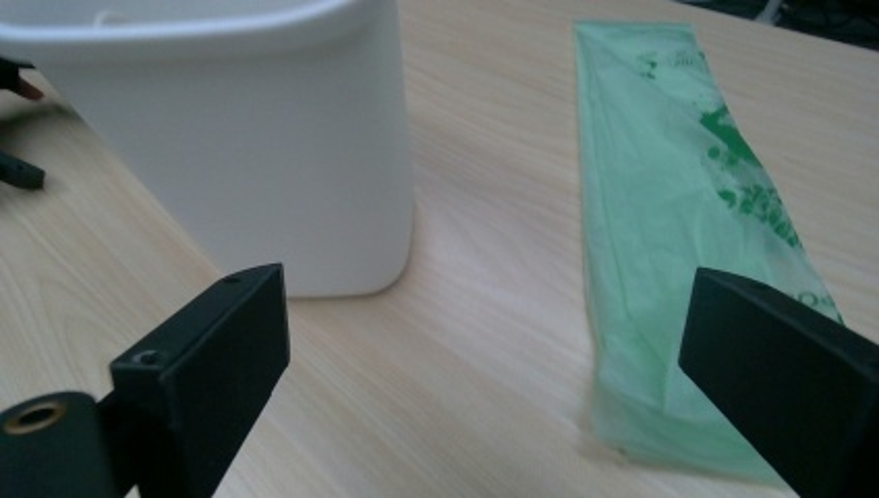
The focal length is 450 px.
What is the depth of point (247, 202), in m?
0.18
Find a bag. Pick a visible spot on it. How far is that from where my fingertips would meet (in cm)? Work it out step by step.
Where the fingertips would meet: pixel (474, 275), depth ≈ 11.2 cm
Bag: pixel (685, 218), depth ≈ 26.6 cm
Ahead = object depth - fingertip depth = 26.6 - 11.2 = 15.4 cm
Right of the fingertips ≈ 13.7 cm
Down from the fingertips ≈ -2.4 cm
Straight-line distance = sqrt(ahead^2 + right^2 + down^2) = sqrt(15.4^2 + 13.7^2 + (-2.4)^2) = 20.8 cm
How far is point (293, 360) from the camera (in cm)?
22.8
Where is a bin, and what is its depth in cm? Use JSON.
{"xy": [239, 125], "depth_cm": 14.9}
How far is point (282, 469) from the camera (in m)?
0.20
